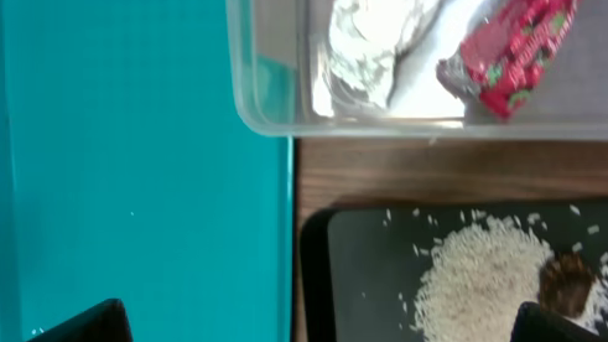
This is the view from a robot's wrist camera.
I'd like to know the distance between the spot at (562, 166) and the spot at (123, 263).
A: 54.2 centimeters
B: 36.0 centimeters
B
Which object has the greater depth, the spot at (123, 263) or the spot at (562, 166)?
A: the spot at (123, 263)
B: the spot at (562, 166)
A
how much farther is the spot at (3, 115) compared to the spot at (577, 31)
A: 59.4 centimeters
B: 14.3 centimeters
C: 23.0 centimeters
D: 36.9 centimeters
B
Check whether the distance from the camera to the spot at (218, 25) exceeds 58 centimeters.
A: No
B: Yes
A
